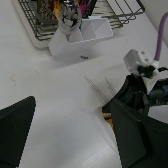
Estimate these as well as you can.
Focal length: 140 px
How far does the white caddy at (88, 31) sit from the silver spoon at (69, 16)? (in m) 0.143 m
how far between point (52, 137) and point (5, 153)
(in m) 0.267 m
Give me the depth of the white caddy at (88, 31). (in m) 0.357 m
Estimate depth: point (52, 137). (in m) 0.337 m
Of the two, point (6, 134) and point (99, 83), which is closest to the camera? point (6, 134)
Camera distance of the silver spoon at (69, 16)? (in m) 0.221 m
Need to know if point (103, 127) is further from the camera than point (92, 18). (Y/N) Y
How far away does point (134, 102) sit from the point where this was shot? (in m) 0.297 m
